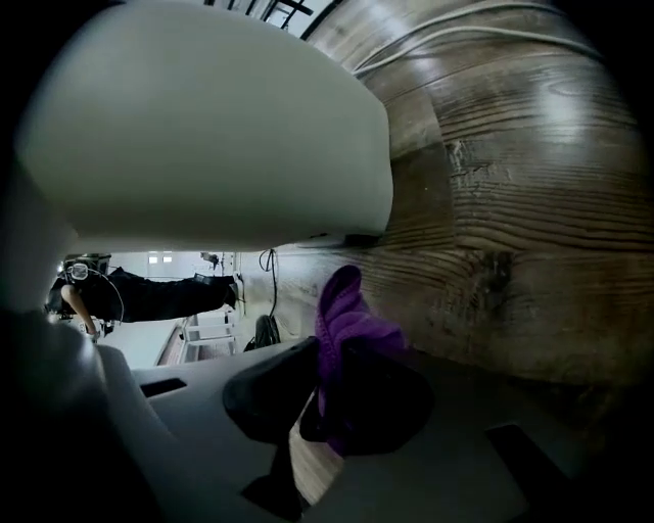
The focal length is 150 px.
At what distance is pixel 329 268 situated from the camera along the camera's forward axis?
22.2 cm

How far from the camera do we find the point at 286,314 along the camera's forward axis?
339 mm

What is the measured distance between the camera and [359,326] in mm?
103

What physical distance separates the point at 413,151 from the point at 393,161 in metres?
0.023

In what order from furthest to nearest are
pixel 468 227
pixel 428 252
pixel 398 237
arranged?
1. pixel 398 237
2. pixel 428 252
3. pixel 468 227

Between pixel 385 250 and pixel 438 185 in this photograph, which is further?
pixel 385 250

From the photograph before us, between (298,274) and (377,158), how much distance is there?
0.759 ft

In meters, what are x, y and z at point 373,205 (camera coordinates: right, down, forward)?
(0.040, -0.052, 0.132)

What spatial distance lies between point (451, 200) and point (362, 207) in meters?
0.075

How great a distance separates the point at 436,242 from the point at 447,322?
2.61 inches

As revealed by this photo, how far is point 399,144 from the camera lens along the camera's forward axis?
5.33 inches

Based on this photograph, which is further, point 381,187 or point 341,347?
point 381,187

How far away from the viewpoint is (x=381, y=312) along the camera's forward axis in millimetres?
154

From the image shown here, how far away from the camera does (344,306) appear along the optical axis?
115mm

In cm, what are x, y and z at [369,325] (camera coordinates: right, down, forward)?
(2.8, 4.4, 10.2)

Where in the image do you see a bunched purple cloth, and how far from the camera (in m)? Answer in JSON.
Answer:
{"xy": [344, 325], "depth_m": 0.106}

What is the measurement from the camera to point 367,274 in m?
0.170

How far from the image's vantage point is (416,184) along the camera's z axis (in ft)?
0.410
